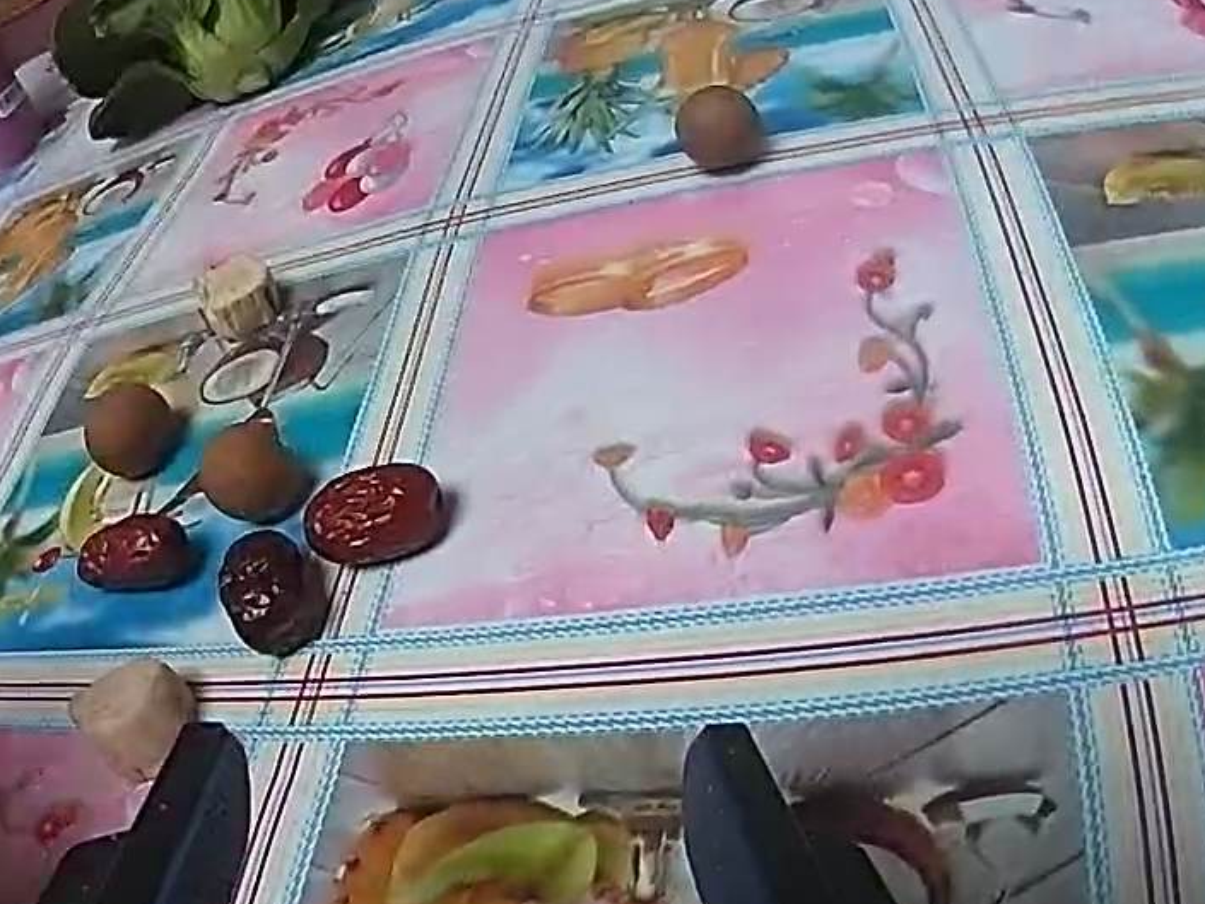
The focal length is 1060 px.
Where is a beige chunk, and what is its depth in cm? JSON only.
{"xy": [139, 701], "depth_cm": 19.2}
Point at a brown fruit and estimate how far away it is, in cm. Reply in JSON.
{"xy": [253, 477], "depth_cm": 22.5}
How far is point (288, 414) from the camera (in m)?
0.262
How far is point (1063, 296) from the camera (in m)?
0.187
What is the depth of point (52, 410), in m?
0.317
